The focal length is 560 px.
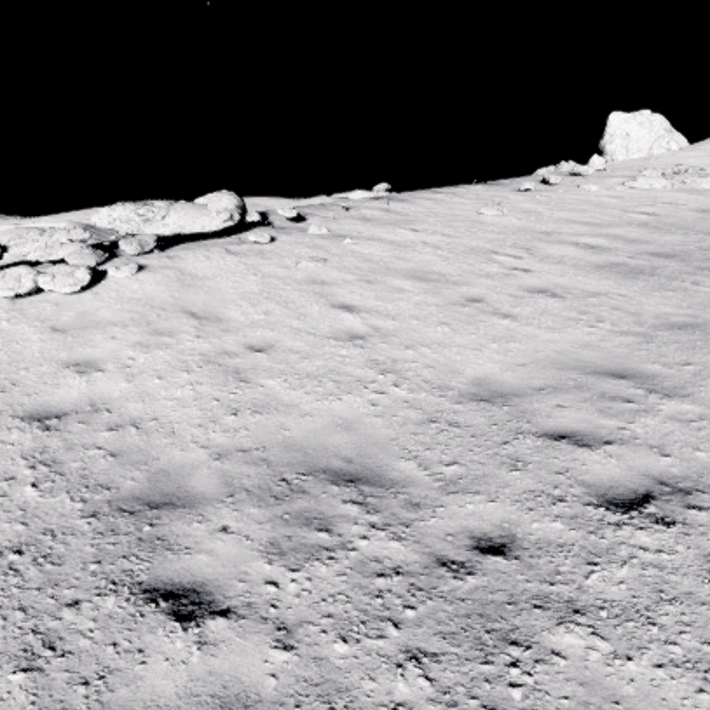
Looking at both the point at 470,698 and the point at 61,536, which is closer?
the point at 470,698

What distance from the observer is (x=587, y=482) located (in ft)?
17.6

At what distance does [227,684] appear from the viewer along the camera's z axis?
339 cm

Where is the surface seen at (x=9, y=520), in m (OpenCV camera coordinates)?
(-2.85, 1.35, 4.55)

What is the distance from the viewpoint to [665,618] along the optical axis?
401 centimetres

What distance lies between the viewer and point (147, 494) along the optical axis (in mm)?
4995

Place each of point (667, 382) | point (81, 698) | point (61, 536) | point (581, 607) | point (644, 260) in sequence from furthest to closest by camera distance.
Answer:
point (644, 260), point (667, 382), point (61, 536), point (581, 607), point (81, 698)

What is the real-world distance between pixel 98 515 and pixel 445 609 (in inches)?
112

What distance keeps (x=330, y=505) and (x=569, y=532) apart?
1.91m

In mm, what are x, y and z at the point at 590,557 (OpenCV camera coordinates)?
(1703, 1453, 4496)

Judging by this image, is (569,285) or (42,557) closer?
(42,557)

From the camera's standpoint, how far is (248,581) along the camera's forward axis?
4.13m

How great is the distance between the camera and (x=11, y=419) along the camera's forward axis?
600cm

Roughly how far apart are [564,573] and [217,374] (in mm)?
4396

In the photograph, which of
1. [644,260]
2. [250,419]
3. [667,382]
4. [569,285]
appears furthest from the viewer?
[644,260]

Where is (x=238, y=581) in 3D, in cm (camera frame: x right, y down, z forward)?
(-85, 158, 412)

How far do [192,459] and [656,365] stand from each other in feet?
19.8

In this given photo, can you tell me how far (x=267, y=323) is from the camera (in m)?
8.44

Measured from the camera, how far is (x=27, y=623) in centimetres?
365

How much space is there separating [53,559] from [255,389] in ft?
9.90

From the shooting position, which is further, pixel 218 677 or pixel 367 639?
pixel 367 639

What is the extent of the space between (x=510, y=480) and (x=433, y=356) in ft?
9.29

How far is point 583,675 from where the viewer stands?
3608mm
